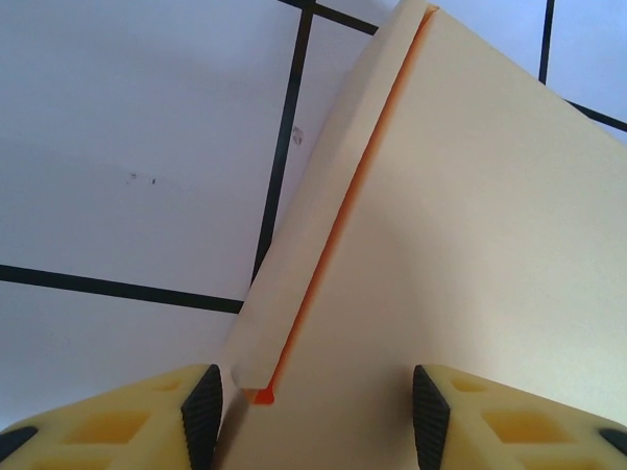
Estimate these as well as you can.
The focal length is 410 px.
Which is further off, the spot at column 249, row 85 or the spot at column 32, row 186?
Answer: the spot at column 249, row 85
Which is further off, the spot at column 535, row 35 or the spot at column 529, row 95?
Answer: the spot at column 535, row 35
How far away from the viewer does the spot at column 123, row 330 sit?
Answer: 4.4 in
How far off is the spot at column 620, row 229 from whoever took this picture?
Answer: 5.1 in
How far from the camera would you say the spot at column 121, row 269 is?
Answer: 4.5 in
